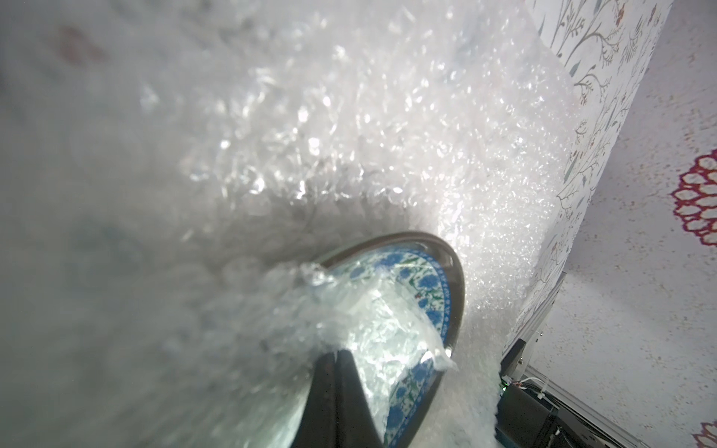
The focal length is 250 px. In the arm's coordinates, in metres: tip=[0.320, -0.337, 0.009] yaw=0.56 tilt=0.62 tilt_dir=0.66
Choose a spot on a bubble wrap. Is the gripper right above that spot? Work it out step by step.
Bubble wrap: at (349, 135)
Where the gripper would land: (339, 353)
Error right in the image ≈ 0.006 m
Error up in the image ≈ 0.077 m
Image right, in the arm's axes = (cos(yaw), sin(yaw)) = (cos(0.56), sin(0.56)) = (0.847, 0.531)
Image up, in the arm's axes = (-sin(yaw), cos(yaw)) = (-0.531, 0.847)
Move = error right × image right + error up × image up = 0.006 × (0.847, 0.531) + 0.077 × (-0.531, 0.847) = (-0.036, 0.068) m
Goal = tip + move = (0.320, -0.337) + (-0.036, 0.068) = (0.284, -0.269) m
Length of the move = √((-0.036)² + 0.068²) = 0.077 m
Lined up (within 0.02 m)? 0.077 ≥ 0.02, so no
